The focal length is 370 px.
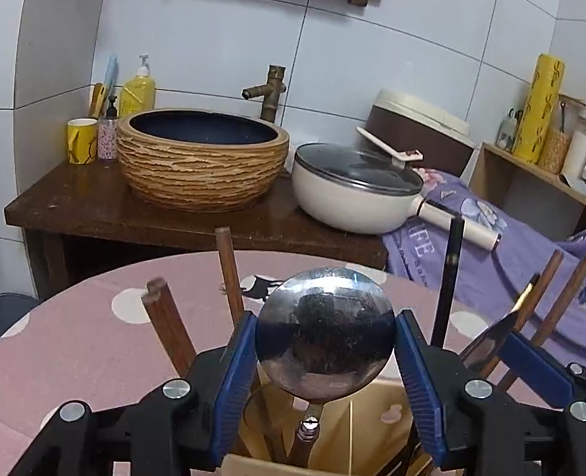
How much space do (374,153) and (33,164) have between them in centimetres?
81.6

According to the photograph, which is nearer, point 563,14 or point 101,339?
point 101,339

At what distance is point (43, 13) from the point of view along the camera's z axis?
1.736 feet

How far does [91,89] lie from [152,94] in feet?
0.684

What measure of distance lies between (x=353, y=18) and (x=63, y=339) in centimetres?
102.5

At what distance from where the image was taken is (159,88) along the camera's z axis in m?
0.939

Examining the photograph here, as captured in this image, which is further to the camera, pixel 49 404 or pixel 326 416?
pixel 49 404

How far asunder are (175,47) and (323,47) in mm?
422

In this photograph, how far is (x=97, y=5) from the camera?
765 mm

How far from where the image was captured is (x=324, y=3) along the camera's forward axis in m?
0.877

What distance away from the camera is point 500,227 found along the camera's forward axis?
712 millimetres

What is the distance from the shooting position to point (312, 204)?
725mm

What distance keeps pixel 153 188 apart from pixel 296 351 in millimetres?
621

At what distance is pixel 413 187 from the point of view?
28.17 inches

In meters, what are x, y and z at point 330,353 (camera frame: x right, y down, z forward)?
(0.011, 0.036, 0.111)

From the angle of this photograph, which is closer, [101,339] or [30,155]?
[101,339]

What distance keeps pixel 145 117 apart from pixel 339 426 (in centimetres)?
80.5

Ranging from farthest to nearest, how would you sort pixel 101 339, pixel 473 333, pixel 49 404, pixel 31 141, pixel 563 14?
1. pixel 563 14
2. pixel 31 141
3. pixel 473 333
4. pixel 101 339
5. pixel 49 404

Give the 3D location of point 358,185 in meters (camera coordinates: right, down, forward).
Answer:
(0.121, -0.097, 0.666)

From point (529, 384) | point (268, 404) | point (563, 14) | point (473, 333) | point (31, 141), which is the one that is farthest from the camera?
point (563, 14)

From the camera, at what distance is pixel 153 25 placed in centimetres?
84.8

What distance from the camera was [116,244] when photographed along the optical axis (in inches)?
28.33

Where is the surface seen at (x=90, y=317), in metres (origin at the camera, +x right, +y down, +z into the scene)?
(-0.255, 0.100, 0.401)
